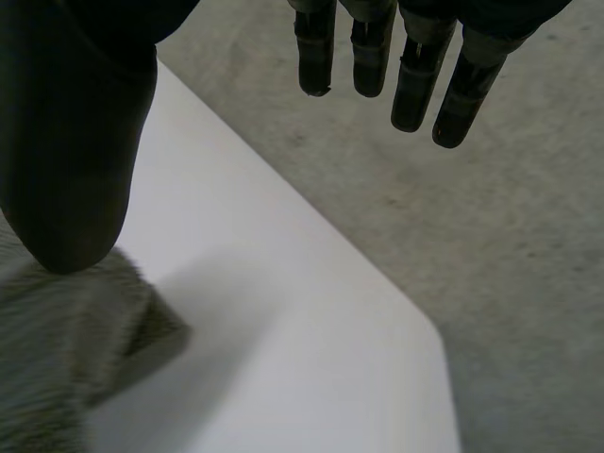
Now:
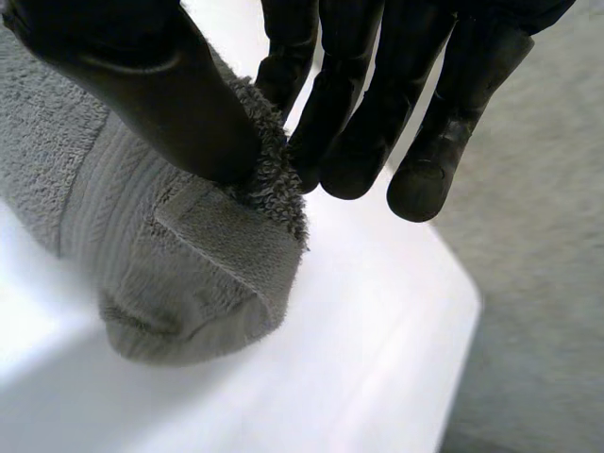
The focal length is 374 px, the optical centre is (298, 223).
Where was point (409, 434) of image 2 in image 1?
out of view
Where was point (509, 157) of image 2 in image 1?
[434, 185]
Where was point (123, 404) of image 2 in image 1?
out of view
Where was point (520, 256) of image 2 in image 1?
[465, 279]
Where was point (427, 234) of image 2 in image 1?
[374, 276]
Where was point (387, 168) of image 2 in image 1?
[319, 215]
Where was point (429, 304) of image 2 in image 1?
[403, 349]
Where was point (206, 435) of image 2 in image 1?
out of view
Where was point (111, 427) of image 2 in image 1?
out of view
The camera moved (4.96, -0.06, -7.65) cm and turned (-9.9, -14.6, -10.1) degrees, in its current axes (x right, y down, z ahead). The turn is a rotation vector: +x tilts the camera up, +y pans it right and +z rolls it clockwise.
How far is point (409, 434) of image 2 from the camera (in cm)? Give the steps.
Same point in image 1: out of view, so can't triangulate
Estimated depth ≈ 42.4 cm
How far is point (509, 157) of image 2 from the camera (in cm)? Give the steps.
Same point in image 1: (434, 185)
Lens distortion: small
Corrected for the turn = (434, 185) rotated by (9.9, 14.6, 10.1) degrees = (574, 146)
Parallax in x = 574 − 509 = 65 px
Pixels from centre = 574 − 298 = 276 px
Depth = (focal length × move right − pixels from centre × move ahead) / parallax = (374 × 4.96 − 276 × (-7.65)) / 65 = (1855.04 − (-2111.4)) / 65 = 3966.44 / 65 = 61.0 cm
